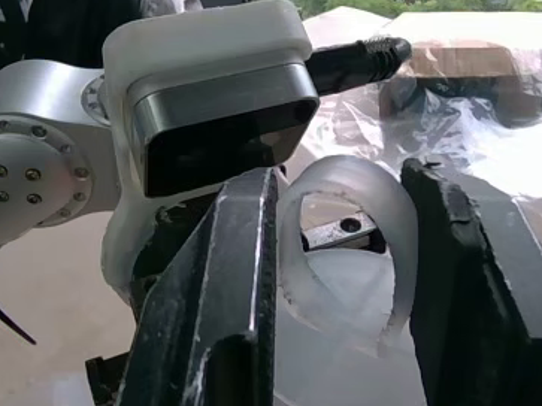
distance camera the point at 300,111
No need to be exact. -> 14 cm
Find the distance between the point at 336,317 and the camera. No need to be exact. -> 11 cm
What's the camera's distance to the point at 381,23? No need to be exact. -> 80 cm
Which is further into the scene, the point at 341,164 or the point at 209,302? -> The point at 341,164
